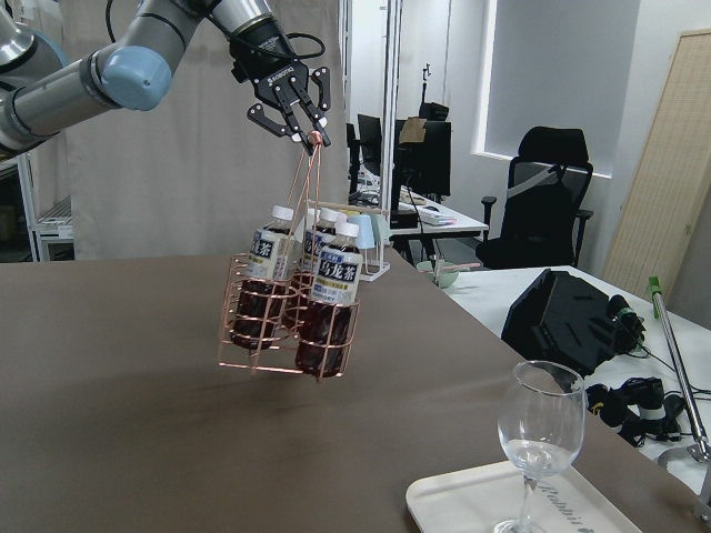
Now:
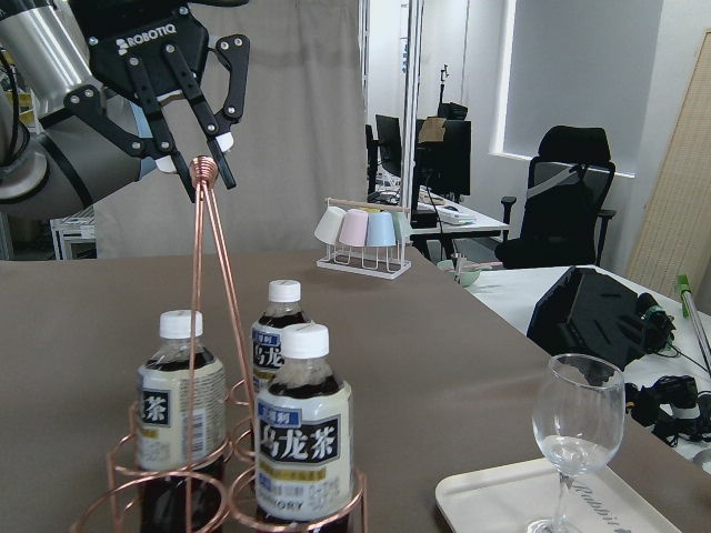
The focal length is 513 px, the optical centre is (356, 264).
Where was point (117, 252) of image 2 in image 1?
[95, 253]
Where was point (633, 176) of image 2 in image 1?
[610, 176]
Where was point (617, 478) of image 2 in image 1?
[582, 478]
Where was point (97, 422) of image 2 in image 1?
[71, 428]
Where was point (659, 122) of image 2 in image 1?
[635, 124]
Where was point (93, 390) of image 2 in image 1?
[68, 395]
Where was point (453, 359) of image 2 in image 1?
[428, 361]
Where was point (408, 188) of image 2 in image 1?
[387, 190]
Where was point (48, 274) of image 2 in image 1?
[23, 277]
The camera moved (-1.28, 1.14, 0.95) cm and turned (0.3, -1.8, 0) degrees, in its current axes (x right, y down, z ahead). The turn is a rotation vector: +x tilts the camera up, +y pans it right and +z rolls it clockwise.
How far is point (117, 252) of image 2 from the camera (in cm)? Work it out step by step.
Same point in image 1: (95, 253)
Lens distortion: small
Corrected for the turn = (95, 253) rotated by (-0.3, 1.8, 0) degrees = (115, 256)
Disparity in y = 256 - 252 = 4 px, too small to triangulate
Depth ~ 199.0 cm
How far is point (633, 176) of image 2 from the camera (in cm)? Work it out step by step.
Same point in image 1: (610, 176)
Lens distortion: small
Corrected for the turn = (610, 176) rotated by (-0.3, 1.8, 0) degrees = (630, 177)
Disparity in x = 630 - 633 = -3 px, too small to triangulate
Depth ~ 310.0 cm
